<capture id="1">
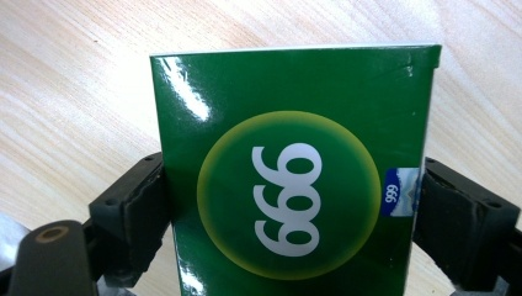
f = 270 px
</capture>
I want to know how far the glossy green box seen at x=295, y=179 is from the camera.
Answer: ~6.9 centimeters
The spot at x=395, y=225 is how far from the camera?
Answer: ~7.1 centimeters
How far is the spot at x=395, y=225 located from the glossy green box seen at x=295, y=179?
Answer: ~3.0 centimeters
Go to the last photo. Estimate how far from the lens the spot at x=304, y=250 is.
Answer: ~7.3 centimeters
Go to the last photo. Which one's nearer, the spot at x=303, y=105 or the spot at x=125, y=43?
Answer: the spot at x=303, y=105
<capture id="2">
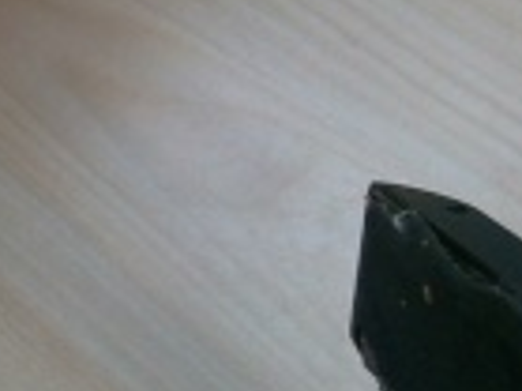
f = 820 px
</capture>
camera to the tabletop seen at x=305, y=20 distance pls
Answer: ~23.0 centimeters
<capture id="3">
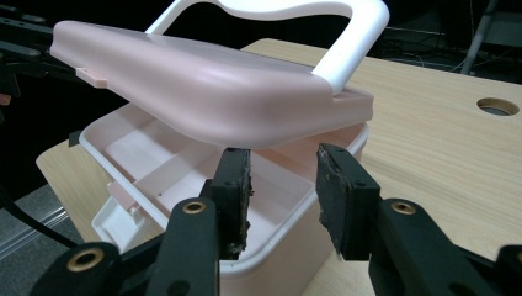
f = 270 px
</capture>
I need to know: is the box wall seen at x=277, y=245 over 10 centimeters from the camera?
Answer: yes
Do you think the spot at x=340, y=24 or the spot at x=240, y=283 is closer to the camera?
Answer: the spot at x=240, y=283
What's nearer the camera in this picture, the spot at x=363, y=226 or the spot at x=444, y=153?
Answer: the spot at x=363, y=226
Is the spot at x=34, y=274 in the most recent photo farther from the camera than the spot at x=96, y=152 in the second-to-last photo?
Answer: yes
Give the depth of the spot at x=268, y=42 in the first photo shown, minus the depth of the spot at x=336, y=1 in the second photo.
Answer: -9.5 centimeters
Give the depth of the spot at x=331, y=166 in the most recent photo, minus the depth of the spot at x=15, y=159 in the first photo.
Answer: -7.9 centimeters
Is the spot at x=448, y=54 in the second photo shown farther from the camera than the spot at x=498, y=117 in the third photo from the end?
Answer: yes
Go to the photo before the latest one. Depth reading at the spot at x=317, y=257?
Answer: ~20.8 centimeters
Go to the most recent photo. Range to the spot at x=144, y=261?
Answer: ~6.3 centimeters
